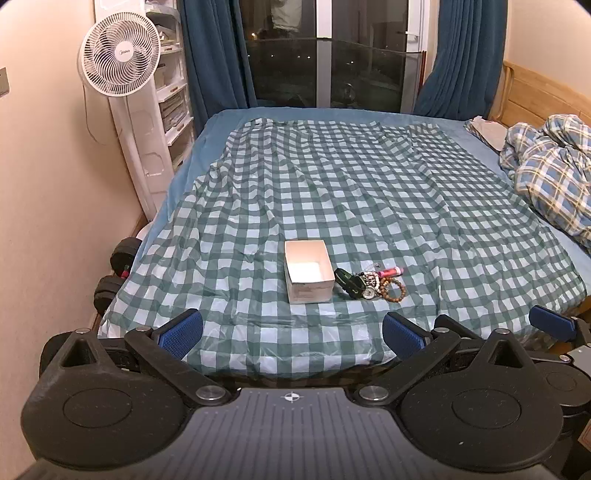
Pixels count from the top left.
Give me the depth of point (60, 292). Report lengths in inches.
29.8 in
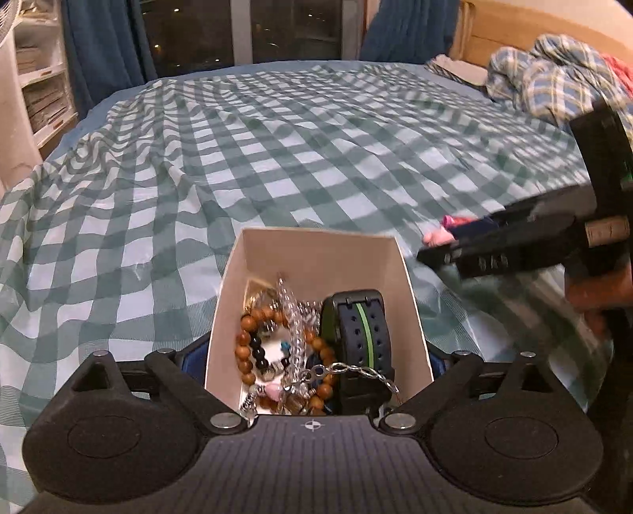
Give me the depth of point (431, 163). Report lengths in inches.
14.9 in
